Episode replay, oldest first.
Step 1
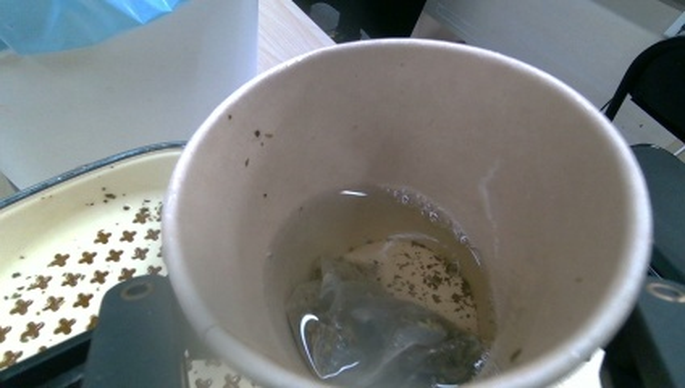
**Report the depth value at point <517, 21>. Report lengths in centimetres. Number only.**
136.5

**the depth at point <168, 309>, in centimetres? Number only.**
6.3

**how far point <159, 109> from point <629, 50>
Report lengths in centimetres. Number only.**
143.9

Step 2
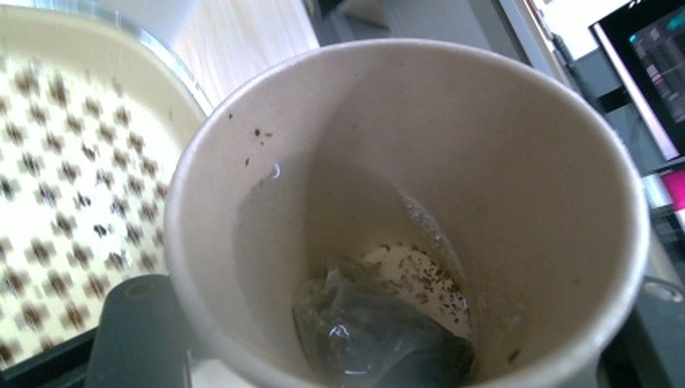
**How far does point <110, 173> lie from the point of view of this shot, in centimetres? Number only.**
14.3

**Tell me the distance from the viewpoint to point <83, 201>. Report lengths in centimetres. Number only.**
13.4

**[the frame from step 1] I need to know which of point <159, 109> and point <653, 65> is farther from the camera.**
point <653, 65>

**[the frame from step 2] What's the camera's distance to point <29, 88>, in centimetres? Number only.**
13.6

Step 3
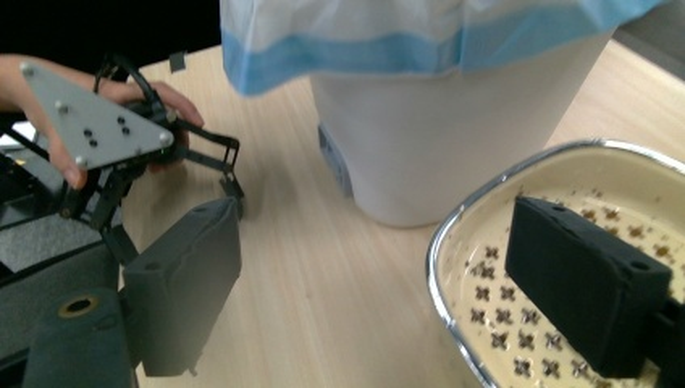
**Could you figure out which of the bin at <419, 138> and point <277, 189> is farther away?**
point <277, 189>

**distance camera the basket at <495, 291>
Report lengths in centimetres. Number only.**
16.4

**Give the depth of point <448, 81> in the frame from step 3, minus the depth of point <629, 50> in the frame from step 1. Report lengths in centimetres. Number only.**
-94.5

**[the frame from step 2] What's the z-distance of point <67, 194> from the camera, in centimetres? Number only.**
13.1

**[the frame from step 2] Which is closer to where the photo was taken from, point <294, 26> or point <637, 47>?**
point <294, 26>

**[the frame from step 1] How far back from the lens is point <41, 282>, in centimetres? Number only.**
15.3

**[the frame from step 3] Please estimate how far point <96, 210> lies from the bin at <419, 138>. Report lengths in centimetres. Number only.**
26.0

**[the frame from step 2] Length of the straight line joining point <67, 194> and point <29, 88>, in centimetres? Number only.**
4.5

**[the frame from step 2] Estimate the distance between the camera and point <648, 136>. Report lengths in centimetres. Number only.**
115.7

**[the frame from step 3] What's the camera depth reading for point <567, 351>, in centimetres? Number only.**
14.6

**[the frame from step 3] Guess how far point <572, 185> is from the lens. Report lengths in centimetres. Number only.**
18.7

